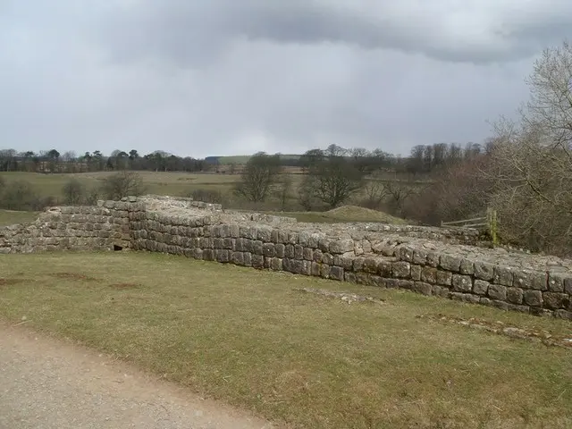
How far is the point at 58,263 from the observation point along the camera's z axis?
544 inches

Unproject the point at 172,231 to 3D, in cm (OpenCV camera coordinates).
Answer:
(-347, 53, 1577)

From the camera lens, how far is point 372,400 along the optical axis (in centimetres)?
534

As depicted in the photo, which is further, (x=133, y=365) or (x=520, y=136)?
(x=520, y=136)

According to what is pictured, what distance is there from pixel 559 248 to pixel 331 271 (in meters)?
15.4

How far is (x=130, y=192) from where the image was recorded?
47594 mm

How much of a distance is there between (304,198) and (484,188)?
26479 mm

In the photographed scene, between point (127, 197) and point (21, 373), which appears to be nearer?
point (21, 373)

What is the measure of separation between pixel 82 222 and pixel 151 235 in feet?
8.86

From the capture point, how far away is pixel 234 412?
5.25m

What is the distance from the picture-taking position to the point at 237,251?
44.9 ft

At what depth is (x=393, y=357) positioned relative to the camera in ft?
21.0

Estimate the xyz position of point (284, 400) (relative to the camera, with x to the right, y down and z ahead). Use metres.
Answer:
(-0.01, 1.95, 5.40)

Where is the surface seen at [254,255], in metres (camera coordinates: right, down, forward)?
(-0.82, 1.05, 13.27)

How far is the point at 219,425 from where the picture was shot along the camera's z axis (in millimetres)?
5023

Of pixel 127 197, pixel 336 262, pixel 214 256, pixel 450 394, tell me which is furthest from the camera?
pixel 127 197

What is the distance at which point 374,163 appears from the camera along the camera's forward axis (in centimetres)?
6662

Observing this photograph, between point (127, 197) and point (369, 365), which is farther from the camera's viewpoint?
point (127, 197)

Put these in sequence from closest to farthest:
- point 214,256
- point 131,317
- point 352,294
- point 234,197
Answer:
point 131,317
point 352,294
point 214,256
point 234,197

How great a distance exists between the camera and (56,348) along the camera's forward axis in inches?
274

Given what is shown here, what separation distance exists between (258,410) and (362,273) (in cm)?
636

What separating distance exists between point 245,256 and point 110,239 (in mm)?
6626

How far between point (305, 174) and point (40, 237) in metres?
49.0
